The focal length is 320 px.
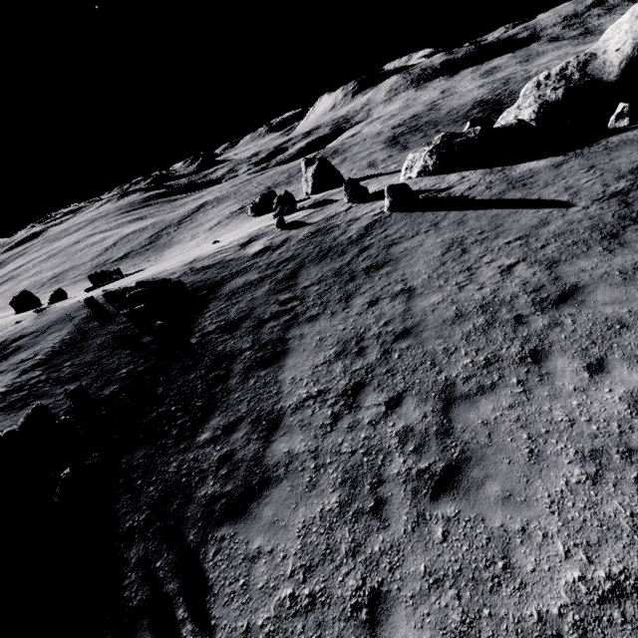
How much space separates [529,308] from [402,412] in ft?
14.8

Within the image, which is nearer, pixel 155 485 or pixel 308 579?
pixel 308 579

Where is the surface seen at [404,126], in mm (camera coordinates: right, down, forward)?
(17868, -40438, 66875)

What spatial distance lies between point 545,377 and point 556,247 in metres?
5.50

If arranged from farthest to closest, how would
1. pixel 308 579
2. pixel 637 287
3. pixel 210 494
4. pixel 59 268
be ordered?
pixel 59 268 → pixel 637 287 → pixel 210 494 → pixel 308 579

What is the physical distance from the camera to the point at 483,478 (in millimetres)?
5535

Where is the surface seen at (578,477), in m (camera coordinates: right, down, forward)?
(4.18, 2.54, 5.14)

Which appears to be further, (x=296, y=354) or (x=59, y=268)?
(x=59, y=268)

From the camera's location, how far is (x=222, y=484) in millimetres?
6914

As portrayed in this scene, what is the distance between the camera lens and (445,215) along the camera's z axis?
14.2 metres

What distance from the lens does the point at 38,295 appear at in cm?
5131

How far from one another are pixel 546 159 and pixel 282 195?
71.3 feet

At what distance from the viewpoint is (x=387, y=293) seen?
10.8m

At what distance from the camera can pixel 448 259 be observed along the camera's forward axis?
11.3 m

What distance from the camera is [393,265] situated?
39.8 feet

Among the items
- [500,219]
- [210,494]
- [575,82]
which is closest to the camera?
[210,494]

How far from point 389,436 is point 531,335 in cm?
426

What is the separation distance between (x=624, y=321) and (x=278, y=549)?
8.71 metres

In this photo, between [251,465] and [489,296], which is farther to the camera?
[489,296]

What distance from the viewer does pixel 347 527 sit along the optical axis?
220 inches

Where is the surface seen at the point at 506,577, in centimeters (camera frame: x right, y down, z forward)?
(263, 362, 447)

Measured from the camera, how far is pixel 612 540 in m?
4.43

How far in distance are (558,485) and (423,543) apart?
7.78 feet
